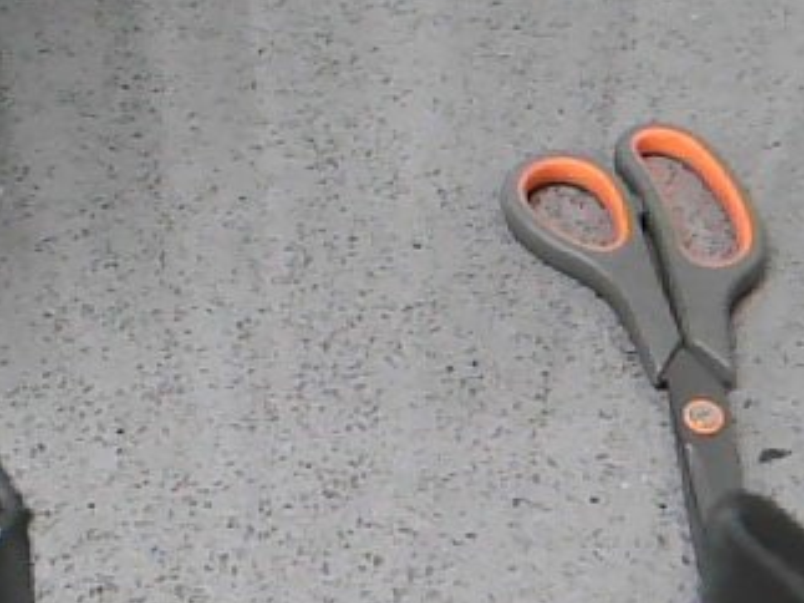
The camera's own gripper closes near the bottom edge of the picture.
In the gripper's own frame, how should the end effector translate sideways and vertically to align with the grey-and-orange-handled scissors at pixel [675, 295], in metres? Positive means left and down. (-0.089, 0.069)
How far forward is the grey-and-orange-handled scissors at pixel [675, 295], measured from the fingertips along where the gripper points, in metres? 0.230
